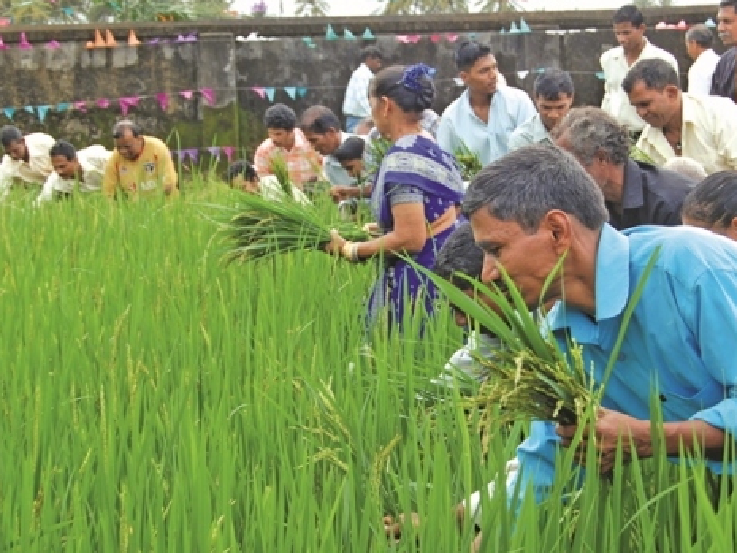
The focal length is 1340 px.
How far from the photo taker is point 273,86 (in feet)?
34.6

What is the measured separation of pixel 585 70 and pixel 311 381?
810cm

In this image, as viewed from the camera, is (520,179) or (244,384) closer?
(520,179)

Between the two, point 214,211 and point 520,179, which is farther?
point 214,211

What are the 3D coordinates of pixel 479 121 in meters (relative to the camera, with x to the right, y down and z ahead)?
(0.47, -0.65, 5.62)

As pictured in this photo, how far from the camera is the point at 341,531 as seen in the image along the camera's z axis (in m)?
1.98

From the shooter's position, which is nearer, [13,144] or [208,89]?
[13,144]

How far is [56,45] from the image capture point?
34.2 feet

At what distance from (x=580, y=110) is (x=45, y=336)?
5.03 ft

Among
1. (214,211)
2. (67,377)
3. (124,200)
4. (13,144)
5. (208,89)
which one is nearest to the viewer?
(67,377)

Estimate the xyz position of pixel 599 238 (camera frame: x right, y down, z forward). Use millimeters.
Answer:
(346, -57, 1994)

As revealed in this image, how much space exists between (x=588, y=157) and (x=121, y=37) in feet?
24.8

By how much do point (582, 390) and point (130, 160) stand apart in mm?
6146

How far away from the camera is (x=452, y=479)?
2220 mm

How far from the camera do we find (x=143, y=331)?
337 centimetres

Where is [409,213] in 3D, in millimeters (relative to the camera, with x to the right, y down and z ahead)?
(112, -172, 3632)

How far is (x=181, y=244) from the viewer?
16.8 ft

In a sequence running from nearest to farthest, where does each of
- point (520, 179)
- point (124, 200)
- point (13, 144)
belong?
point (520, 179) < point (124, 200) < point (13, 144)

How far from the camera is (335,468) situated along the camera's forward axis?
2.28 meters

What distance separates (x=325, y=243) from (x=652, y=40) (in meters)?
6.75

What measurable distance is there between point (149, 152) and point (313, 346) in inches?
177

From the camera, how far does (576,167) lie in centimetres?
206

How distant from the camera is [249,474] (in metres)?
2.28
